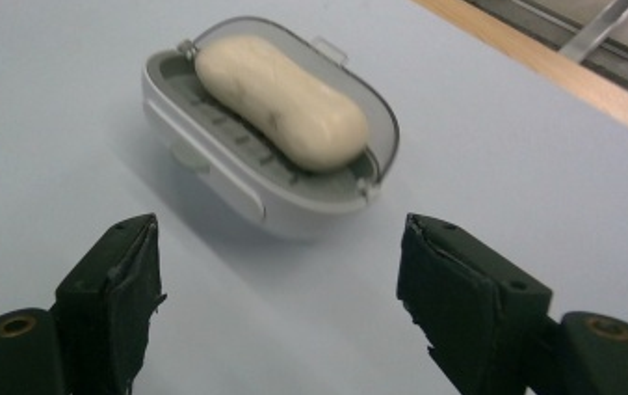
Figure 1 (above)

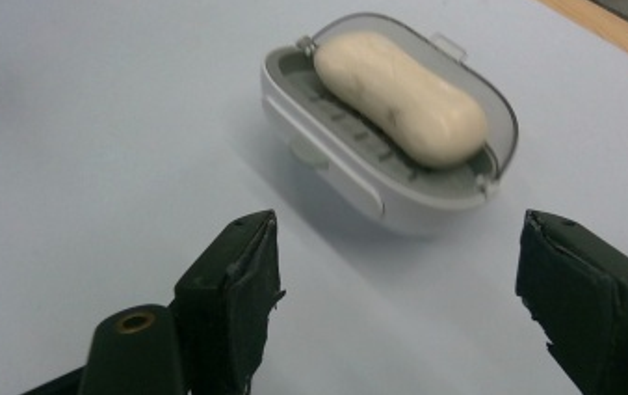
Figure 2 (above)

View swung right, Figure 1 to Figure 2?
No
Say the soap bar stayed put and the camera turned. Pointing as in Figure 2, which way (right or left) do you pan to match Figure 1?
Right
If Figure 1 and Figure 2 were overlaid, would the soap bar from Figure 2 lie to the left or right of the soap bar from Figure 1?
Right
